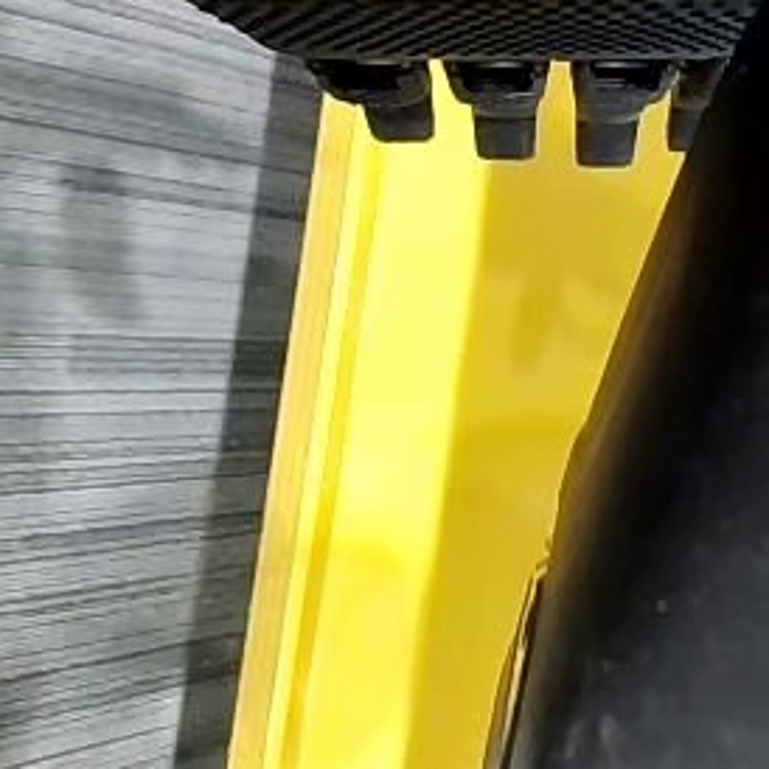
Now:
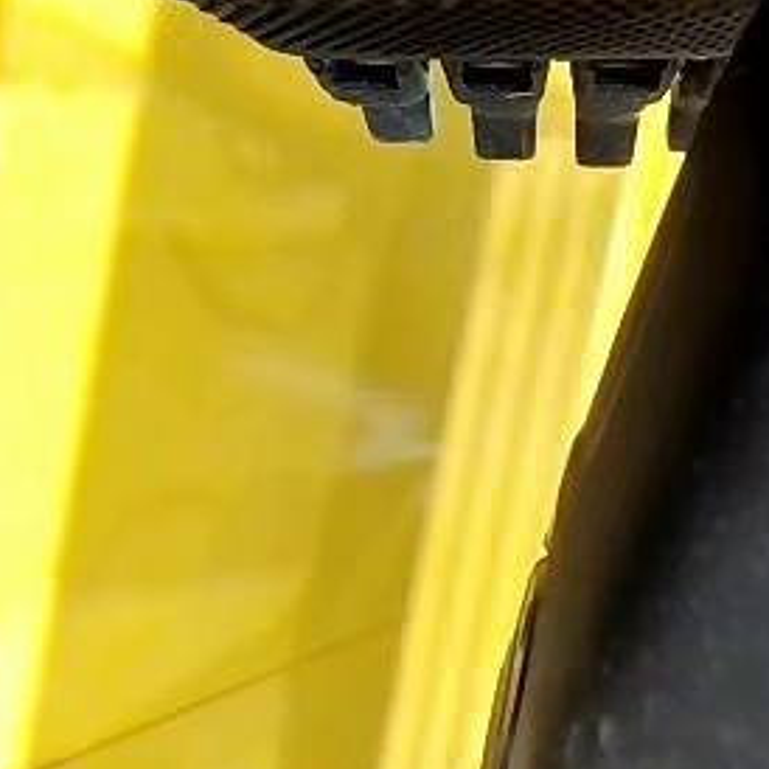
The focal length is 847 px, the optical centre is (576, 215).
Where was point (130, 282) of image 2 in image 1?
[474, 442]
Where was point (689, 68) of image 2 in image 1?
on the gripper
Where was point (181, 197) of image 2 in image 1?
[515, 358]
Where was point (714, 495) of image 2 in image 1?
on the gripper
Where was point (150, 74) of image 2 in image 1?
[491, 245]
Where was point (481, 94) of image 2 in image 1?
on the gripper
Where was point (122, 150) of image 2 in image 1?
[469, 317]
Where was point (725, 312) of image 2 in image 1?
on the gripper
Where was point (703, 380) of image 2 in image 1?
on the gripper
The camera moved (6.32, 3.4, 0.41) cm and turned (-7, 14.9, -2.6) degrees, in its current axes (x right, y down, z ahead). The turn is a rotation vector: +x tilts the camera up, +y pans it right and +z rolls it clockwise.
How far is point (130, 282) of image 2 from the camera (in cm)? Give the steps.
Match in image 1: (474, 442)
Lens distortion: small
Corrected for the turn = (474, 442) rotated by (7, -14.9, 2.6) degrees = (235, 335)
Disparity in x = 235 − 130 = 105 px
Pixels from centre = 235 − 576 = -341 px
Depth = (focal length × move right − pixels from centre × move ahead) ÷ disparity = (847 × 6.32 − (-341) × 0.41) ÷ 105 = (5353.04 − (-139.81)) ÷ 105 = 5492.85 ÷ 105 = 52.3 cm
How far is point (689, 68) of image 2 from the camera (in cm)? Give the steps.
Match in image 1: it moves with the camera, so can't triangulate
Depth by eye ≈ 13.1 cm
